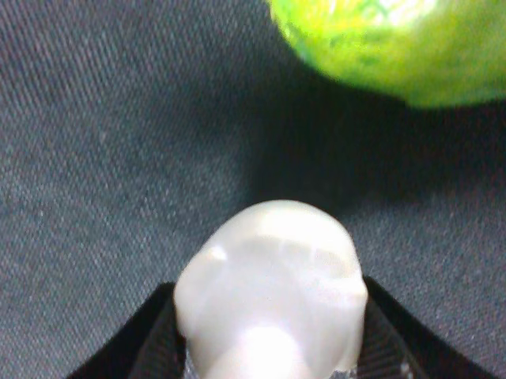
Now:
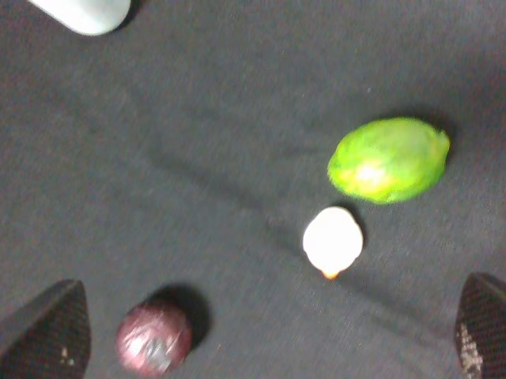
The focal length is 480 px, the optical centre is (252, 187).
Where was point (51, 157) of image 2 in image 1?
out of view
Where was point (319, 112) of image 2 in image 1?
out of view
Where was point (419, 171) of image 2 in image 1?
out of view
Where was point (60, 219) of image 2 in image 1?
out of view
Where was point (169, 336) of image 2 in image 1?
out of view
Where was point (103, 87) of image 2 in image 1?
out of view
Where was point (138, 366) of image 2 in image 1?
out of view
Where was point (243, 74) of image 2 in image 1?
out of view
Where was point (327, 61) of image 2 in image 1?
out of view
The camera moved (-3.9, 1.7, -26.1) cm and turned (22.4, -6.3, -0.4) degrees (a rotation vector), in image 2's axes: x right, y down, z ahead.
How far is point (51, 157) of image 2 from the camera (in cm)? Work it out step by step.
In image 1: out of view, so can't triangulate
Depth: about 43.8 cm
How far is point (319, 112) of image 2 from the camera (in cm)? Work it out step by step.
In image 1: out of view, so can't triangulate
Depth: about 40.7 cm
